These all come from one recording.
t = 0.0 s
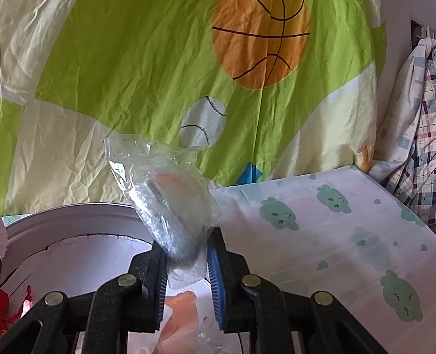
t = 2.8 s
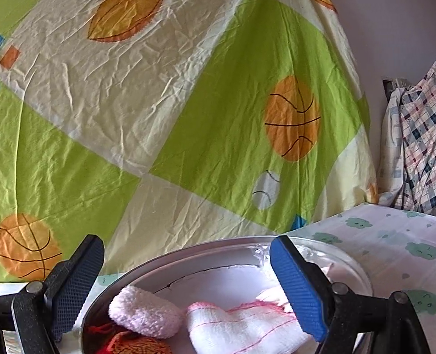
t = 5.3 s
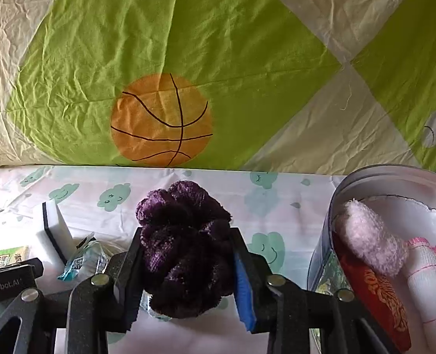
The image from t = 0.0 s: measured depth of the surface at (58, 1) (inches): 6.1
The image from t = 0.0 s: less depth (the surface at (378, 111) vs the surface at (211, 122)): surface at (211, 122)
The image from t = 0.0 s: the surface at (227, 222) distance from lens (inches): 11.3
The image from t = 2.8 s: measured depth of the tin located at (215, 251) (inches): 13.0
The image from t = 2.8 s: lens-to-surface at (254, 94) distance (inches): 16.8
